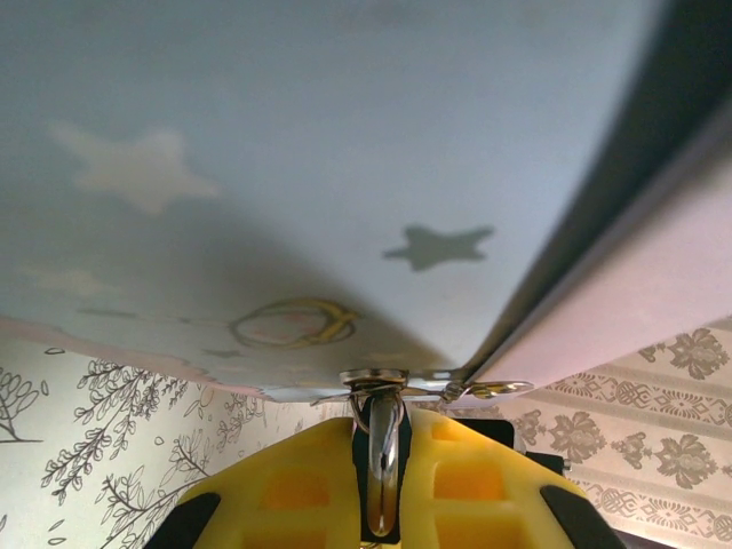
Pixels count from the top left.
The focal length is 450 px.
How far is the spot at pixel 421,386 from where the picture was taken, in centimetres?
8.6

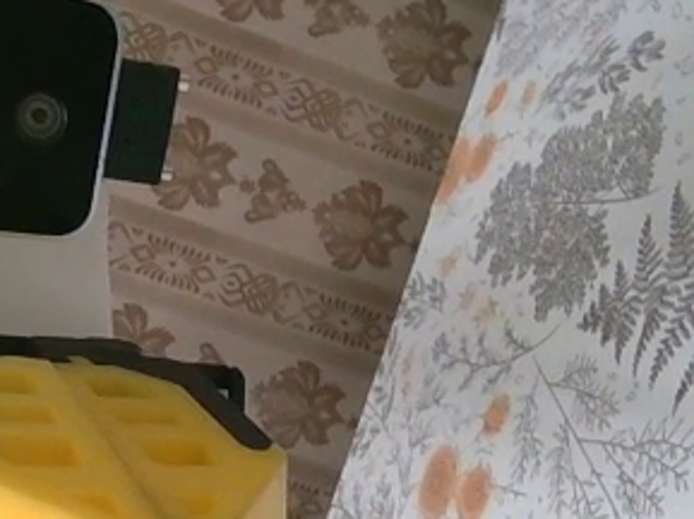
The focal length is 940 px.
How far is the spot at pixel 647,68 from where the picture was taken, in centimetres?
44.1

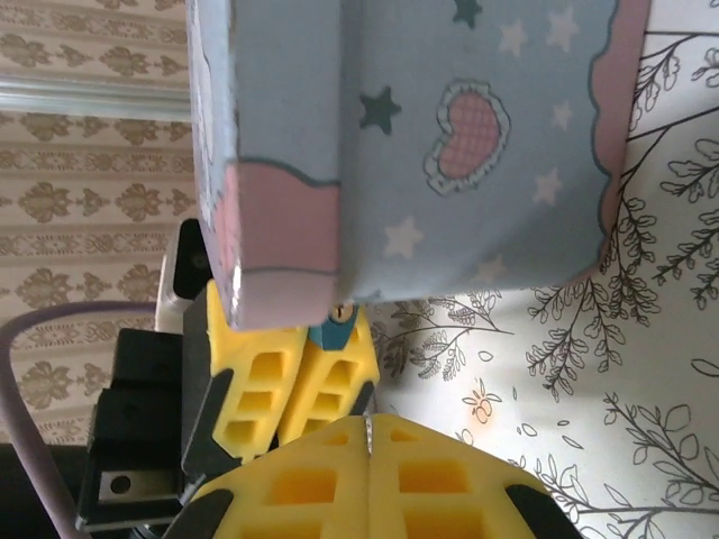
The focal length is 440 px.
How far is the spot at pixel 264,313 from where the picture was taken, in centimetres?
7.0

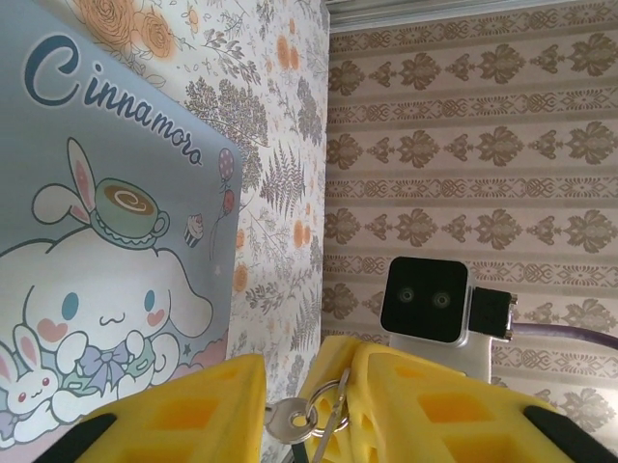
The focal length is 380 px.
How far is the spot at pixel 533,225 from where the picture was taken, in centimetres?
61.4

